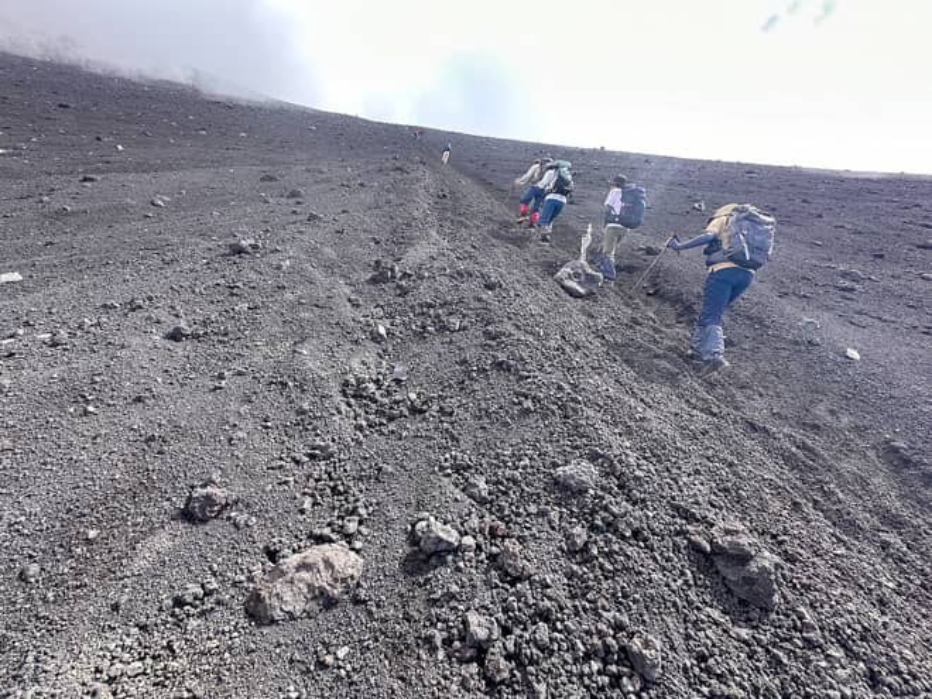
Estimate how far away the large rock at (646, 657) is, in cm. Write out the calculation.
Edge pixels: (646, 633), (646, 680)
Real size ≈ 25.9 cm
Size in pixels = 680 − 633 = 47 px
Focal length ≈ 410 px
Distance from the camera = focal length × real size / size in pixels = 410 × 25.9 / 47 = 225.9 cm
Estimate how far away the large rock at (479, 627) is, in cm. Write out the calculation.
Edge pixels: (481, 613), (481, 648)
Real size ≈ 19.2 cm
Size in pixels = 648 − 613 = 35 px
Distance from the camera = focal length × real size / size in pixels = 410 × 19.2 / 35 = 224.9 cm
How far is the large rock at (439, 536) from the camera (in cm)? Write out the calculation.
Edge pixels: (411, 536), (461, 536)
Real size ≈ 32.4 cm
Size in pixels = 461 − 411 = 50 px
Distance from the camera = focal length × real size / size in pixels = 410 × 32.4 / 50 = 265.7 cm
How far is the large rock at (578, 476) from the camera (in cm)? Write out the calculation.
Edge pixels: (552, 476), (599, 476)
Real size ≈ 35.6 cm
Size in pixels = 599 − 552 = 47 px
Distance from the camera = focal length × real size / size in pixels = 410 × 35.6 / 47 = 310.6 cm
